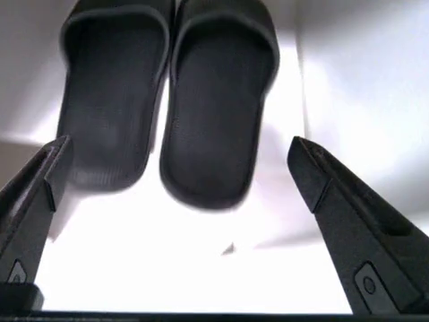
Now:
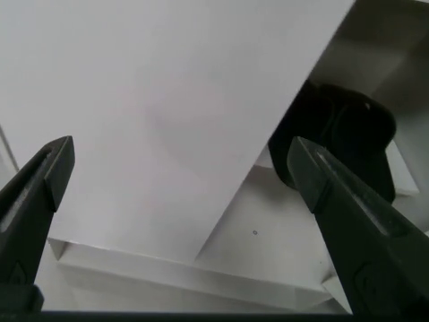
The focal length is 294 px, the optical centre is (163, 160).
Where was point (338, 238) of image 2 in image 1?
on the gripper
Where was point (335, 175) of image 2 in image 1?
on the gripper
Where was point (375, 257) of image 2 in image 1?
on the gripper
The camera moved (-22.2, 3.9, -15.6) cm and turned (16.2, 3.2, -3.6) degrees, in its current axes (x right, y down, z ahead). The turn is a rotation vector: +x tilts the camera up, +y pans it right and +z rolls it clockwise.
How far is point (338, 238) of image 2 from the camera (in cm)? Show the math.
Match in image 1: it moves with the camera, so can't triangulate
Estimated depth ~ 9.4 cm
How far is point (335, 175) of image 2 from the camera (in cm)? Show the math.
Match in image 1: it moves with the camera, so can't triangulate
Estimated depth ~ 9.8 cm
